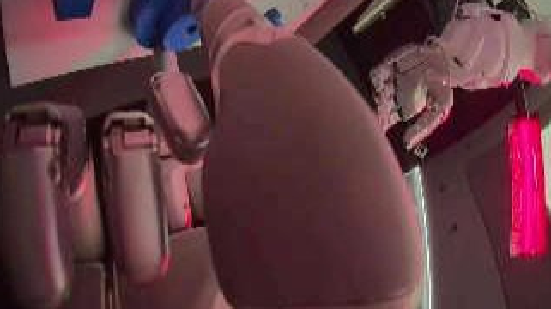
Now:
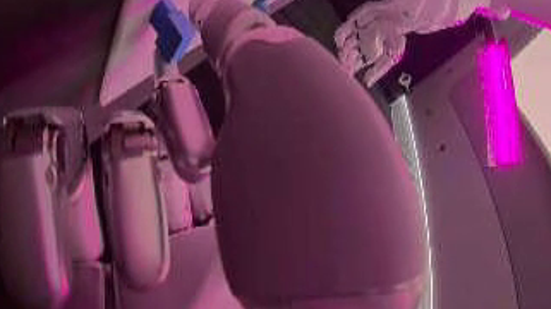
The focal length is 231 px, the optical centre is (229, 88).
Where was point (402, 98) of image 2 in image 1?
[416, 169]
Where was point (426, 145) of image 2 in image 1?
[437, 223]
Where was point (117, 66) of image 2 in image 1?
[25, 18]
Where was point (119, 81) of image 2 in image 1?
[38, 50]
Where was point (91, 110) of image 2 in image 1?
[11, 87]
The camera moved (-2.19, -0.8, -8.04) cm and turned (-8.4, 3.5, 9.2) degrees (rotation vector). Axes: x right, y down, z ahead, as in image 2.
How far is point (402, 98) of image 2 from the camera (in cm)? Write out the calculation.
In image 1: (416, 169)
Lens distortion: too large to triangulate
Estimated depth ≈ 225.6 cm
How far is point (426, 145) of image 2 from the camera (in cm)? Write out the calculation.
In image 1: (437, 223)
Lens distortion: too large to triangulate
Estimated depth ≈ 167.0 cm
